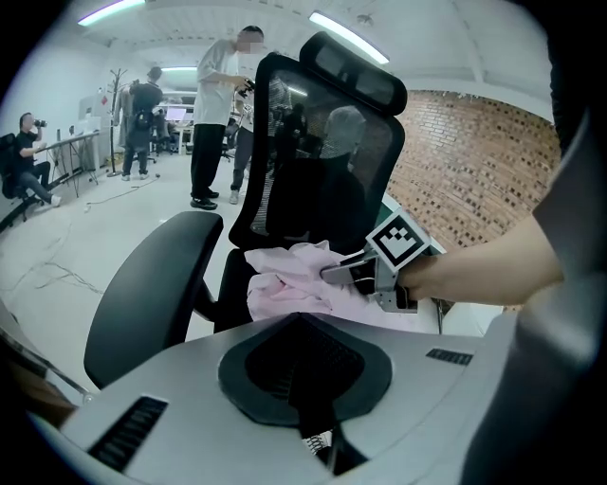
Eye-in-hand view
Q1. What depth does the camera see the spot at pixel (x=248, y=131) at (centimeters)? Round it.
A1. 117 centimeters

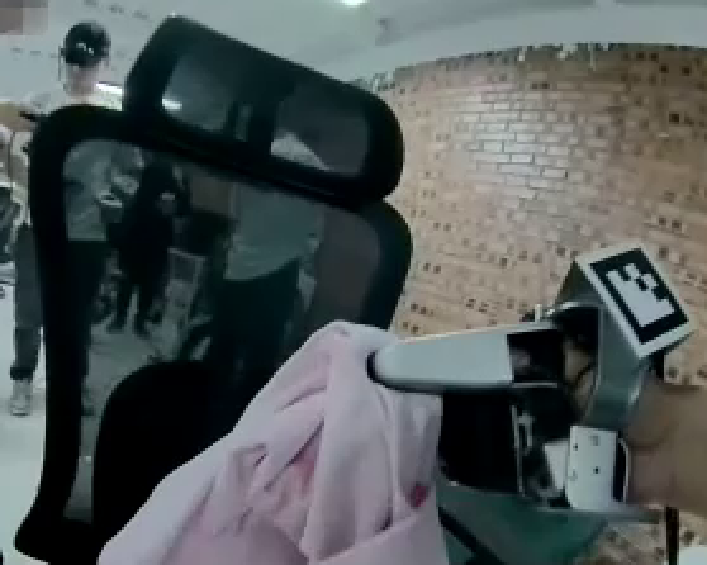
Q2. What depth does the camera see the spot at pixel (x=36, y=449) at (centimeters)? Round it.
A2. 97 centimeters

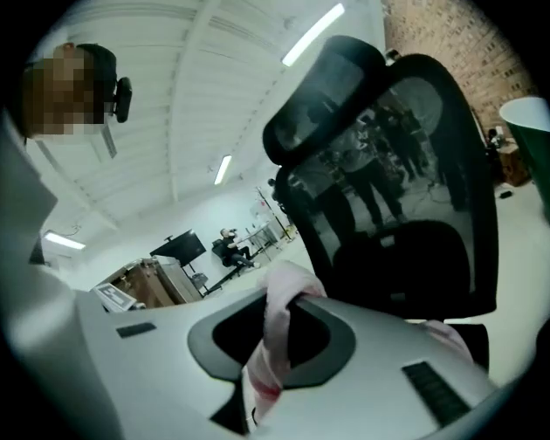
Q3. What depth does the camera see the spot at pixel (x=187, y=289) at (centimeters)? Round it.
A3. 99 centimeters

